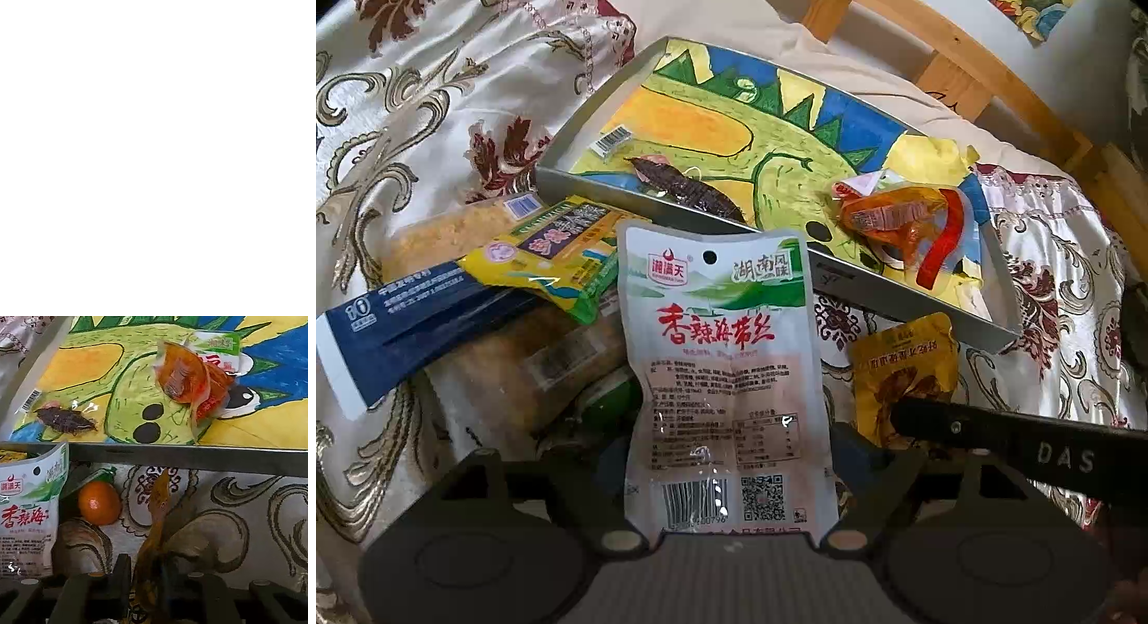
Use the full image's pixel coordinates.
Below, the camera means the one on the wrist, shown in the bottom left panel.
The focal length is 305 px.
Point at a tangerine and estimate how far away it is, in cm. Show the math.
Location: (99, 502)
Endpoints: (94, 481), (103, 525)
Apparent size = √((103 − 94)² + (525 − 481)²) = 45 px
Physical size ≈ 3.4 cm
Depth = focal length × physical size / apparent size = 305 × 3.4 / 45 = 23.0 cm
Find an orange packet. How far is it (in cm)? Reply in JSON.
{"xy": [190, 380], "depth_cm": 19.3}
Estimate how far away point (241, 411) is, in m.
0.224
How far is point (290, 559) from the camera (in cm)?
14.0
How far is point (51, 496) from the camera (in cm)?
21.1
